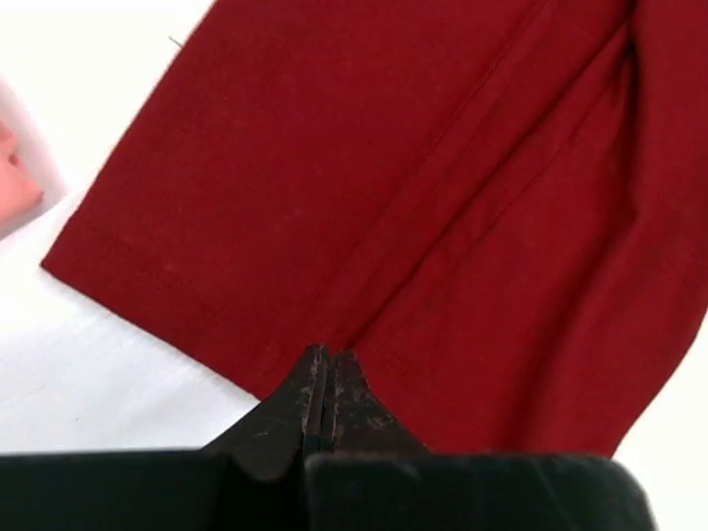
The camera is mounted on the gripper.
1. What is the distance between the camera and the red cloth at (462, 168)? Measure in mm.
228
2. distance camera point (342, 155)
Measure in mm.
219
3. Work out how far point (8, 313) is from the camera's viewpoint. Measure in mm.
212
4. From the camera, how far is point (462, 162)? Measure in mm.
228
